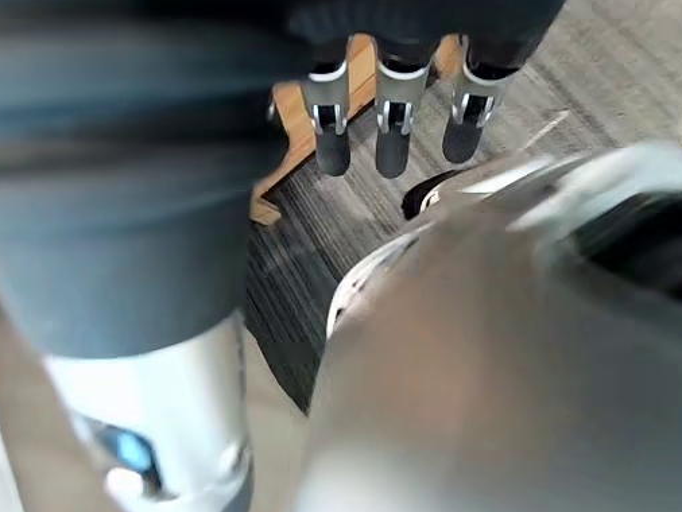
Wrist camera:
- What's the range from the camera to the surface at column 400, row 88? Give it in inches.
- Somewhere near 5.6 in.
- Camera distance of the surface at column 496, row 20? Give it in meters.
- Depth: 0.070 m.
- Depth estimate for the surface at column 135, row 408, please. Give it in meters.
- I'd say 0.065 m.
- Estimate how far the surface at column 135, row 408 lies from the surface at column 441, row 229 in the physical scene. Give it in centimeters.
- They're about 14.7 cm apart.
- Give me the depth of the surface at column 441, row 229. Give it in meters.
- 0.184 m or so.
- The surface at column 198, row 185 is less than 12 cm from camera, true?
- yes
